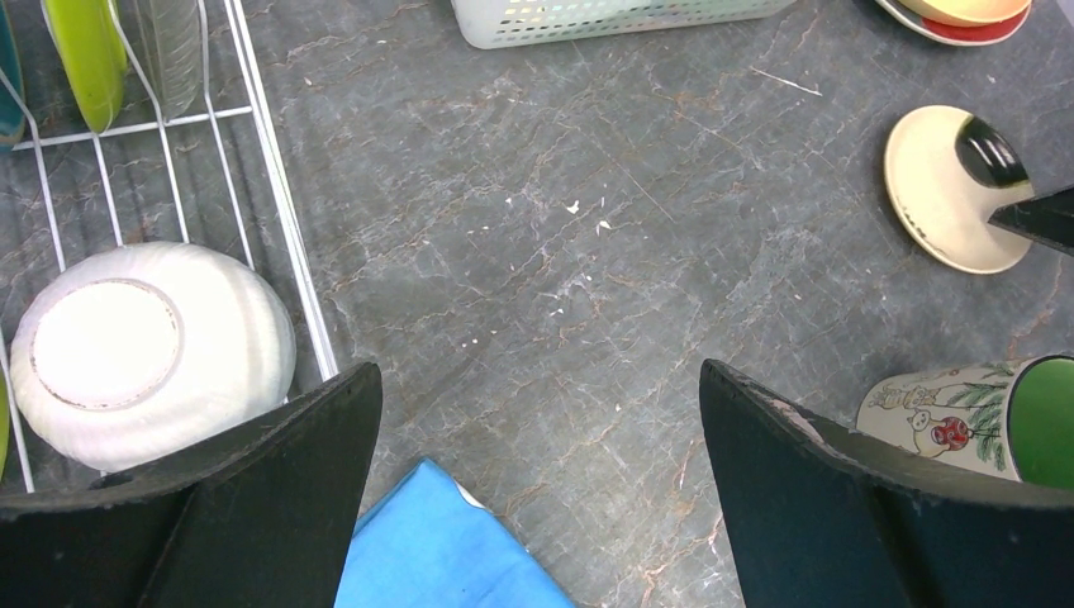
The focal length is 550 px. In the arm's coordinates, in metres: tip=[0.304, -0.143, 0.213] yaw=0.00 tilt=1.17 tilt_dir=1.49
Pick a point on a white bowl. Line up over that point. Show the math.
White bowl: pixel (155, 345)
Where the gripper would land: (476, 422)
Offset right in the picture ≈ -0.144 m
Offset up in the picture ≈ 0.024 m
Picture right, in the arm's axes = (cos(yaw), sin(yaw)) = (cos(0.00), sin(0.00)) = (1.000, 0.000)
Picture up, in the arm's axes = (-sin(yaw), cos(yaw)) = (0.000, 1.000)
Move = offset right * picture right + offset up * picture up = -0.144 * (1.000, 0.000) + 0.024 * (0.000, 1.000) = (-0.144, 0.024) m
Target = tip + move = (0.304, -0.143) + (-0.144, 0.024) = (0.160, -0.119) m
Distance to move = sqrt((-0.144)^2 + 0.024^2) = 0.146 m
Already lined up (within 0.02 m)? 0.146 >= 0.02, so no
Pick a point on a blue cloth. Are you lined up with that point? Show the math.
Blue cloth: pixel (435, 556)
Where the gripper would land: (476, 422)
Offset right in the picture ≈ -0.022 m
Offset up in the picture ≈ -0.075 m
Picture right, in the arm's axes = (cos(yaw), sin(yaw)) = (cos(0.00), sin(0.00)) = (1.000, 0.000)
Picture up, in the arm's axes = (-sin(yaw), cos(yaw)) = (0.000, 1.000)
Move = offset right * picture right + offset up * picture up = -0.022 * (1.000, 0.000) + (-0.075) * (0.000, 1.000) = (-0.022, -0.075) m
Target = tip + move = (0.304, -0.143) + (-0.022, -0.075) = (0.282, -0.218) m
Distance to move = sqrt((-0.022)^2 + (-0.075)^2) = 0.078 m
Lined up (within 0.02 m)? 0.078 >= 0.02, so no
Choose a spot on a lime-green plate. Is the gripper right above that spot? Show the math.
Lime-green plate: pixel (88, 41)
Where the gripper would land: (476, 422)
Offset right in the picture ≈ -0.188 m
Offset up in the picture ≈ 0.158 m
Picture right, in the arm's axes = (cos(yaw), sin(yaw)) = (cos(0.00), sin(0.00)) = (1.000, 0.000)
Picture up, in the arm's axes = (-sin(yaw), cos(yaw)) = (0.000, 1.000)
Move = offset right * picture right + offset up * picture up = -0.188 * (1.000, 0.000) + 0.158 * (0.000, 1.000) = (-0.188, 0.158) m
Target = tip + move = (0.304, -0.143) + (-0.188, 0.158) = (0.116, 0.015) m
Distance to move = sqrt((-0.188)^2 + 0.158^2) = 0.246 m
Lined up (within 0.02 m)? 0.246 >= 0.02, so no
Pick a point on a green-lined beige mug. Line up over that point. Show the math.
Green-lined beige mug: pixel (982, 417)
Where the gripper would land: (476, 422)
Offset right in the picture ≈ 0.278 m
Offset up in the picture ≈ -0.001 m
Picture right, in the arm's axes = (cos(yaw), sin(yaw)) = (cos(0.00), sin(0.00)) = (1.000, 0.000)
Picture up, in the arm's axes = (-sin(yaw), cos(yaw)) = (0.000, 1.000)
Move = offset right * picture right + offset up * picture up = 0.278 * (1.000, 0.000) + (-0.001) * (0.000, 1.000) = (0.278, -0.001) m
Target = tip + move = (0.304, -0.143) + (0.278, -0.001) = (0.582, -0.144) m
Distance to move = sqrt(0.278^2 + (-0.001)^2) = 0.278 m
Already lined up (within 0.02 m)? 0.278 >= 0.02, so no
